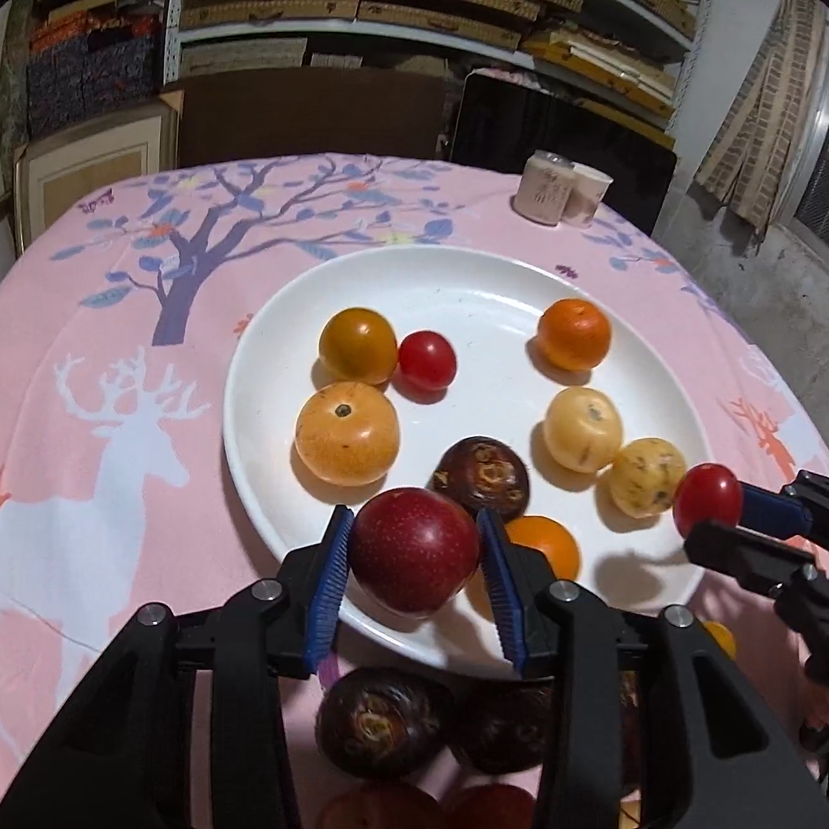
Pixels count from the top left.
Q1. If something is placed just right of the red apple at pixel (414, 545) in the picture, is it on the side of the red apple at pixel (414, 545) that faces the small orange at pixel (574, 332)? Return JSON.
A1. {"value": "yes"}

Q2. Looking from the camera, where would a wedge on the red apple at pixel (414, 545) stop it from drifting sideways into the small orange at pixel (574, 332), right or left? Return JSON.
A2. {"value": "right"}

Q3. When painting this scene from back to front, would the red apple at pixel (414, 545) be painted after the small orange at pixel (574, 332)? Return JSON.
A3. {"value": "yes"}

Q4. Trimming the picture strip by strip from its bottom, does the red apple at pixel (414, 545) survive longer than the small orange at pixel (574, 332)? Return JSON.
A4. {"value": "no"}

